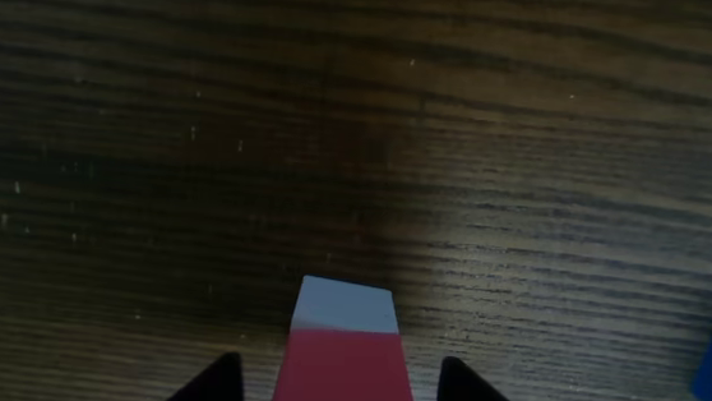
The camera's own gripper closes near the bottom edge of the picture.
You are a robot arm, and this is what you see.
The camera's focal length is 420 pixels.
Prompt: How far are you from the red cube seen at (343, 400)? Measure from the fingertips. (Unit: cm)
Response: 2.3 centimetres.

